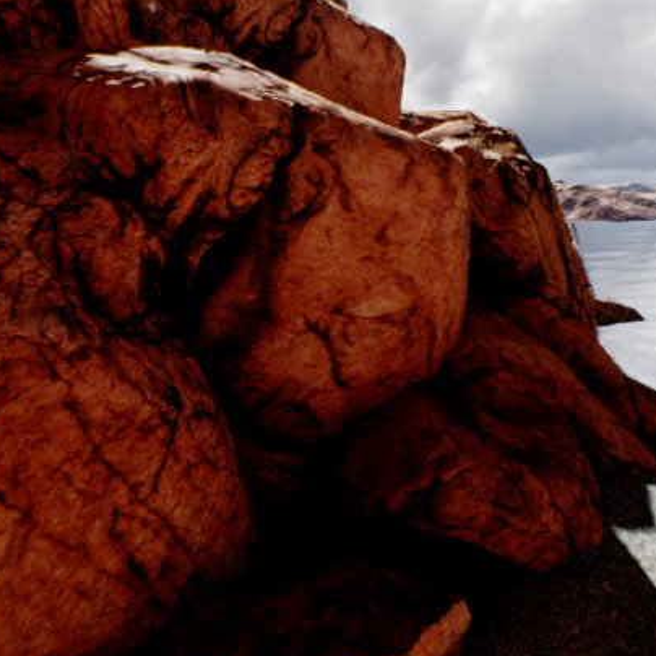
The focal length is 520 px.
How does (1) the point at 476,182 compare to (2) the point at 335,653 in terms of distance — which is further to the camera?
(1) the point at 476,182

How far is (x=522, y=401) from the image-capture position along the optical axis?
1847 cm

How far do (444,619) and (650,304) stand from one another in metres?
49.4

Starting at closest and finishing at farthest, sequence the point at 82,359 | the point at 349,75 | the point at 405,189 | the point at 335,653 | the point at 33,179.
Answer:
the point at 335,653 → the point at 82,359 → the point at 33,179 → the point at 405,189 → the point at 349,75

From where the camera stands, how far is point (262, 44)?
82.6 ft

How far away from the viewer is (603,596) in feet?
48.0

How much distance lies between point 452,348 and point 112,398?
1321 cm

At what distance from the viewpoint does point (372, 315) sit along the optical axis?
1787cm

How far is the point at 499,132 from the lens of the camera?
3073 centimetres

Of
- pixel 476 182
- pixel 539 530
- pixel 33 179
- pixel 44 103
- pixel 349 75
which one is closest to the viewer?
pixel 33 179

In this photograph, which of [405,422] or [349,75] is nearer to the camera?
[405,422]

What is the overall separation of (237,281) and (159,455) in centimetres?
620

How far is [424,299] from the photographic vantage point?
1872 centimetres

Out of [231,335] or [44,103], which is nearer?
[44,103]

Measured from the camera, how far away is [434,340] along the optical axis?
19.3 m

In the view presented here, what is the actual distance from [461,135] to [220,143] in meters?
20.4

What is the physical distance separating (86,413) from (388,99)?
2744cm

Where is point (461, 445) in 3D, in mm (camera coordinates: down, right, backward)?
(3323, 3834, -16560)

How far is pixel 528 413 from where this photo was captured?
18214 millimetres

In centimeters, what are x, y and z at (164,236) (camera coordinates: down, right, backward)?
(-246, -435, -1321)

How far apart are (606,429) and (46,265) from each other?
19.2 m

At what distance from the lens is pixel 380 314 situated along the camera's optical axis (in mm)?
17995

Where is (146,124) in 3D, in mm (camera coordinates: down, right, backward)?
(-5251, -4653, -12352)
